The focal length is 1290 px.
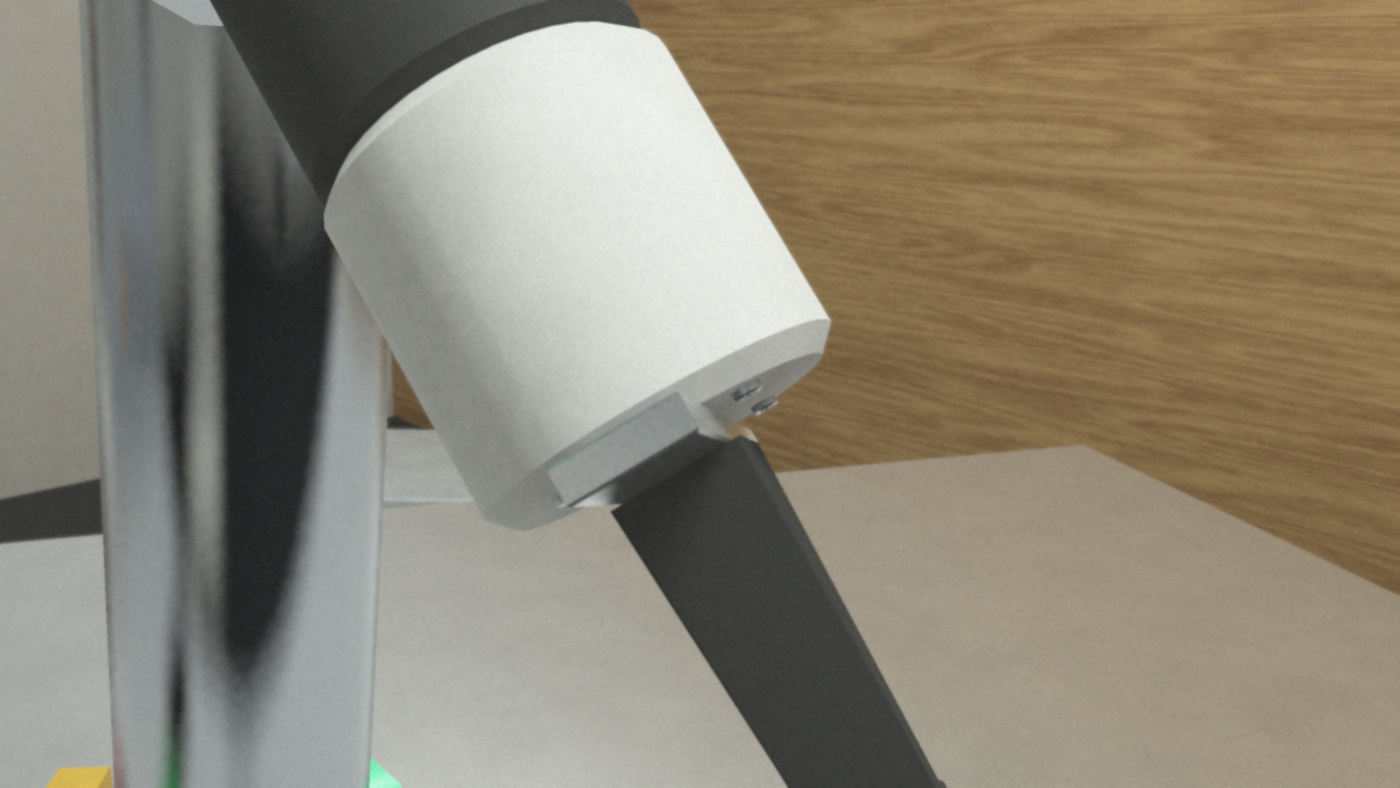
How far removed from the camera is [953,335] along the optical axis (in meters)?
2.75

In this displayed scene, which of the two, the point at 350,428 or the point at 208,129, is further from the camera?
the point at 350,428

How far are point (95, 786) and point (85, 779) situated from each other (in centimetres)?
1.1

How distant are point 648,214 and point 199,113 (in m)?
0.18

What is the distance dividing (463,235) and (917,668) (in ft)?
2.63

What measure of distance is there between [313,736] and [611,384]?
271 mm

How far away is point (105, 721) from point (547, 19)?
777 mm

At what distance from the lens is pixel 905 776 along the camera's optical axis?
0.648 feet

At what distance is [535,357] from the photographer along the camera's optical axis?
18.5 cm

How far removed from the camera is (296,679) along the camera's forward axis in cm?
39.3

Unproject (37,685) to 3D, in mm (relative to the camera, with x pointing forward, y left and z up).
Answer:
(874, 450, -198)

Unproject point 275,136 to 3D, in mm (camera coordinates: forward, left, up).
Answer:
(325, 107, 65)

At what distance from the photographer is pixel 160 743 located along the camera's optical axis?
39.4 centimetres

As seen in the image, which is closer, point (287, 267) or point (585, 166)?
point (585, 166)

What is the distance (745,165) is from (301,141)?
2.92m

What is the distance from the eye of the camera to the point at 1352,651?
38.63 inches

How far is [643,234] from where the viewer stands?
7.36 inches

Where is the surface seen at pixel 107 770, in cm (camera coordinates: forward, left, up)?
(72.6, 33.4, -21.3)

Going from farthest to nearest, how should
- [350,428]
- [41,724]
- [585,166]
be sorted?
[41,724] → [350,428] → [585,166]

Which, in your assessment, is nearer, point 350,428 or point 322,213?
point 322,213

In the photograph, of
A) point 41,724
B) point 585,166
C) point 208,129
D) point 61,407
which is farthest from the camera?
point 61,407

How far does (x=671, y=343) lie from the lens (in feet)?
0.60

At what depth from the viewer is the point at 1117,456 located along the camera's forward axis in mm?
2534
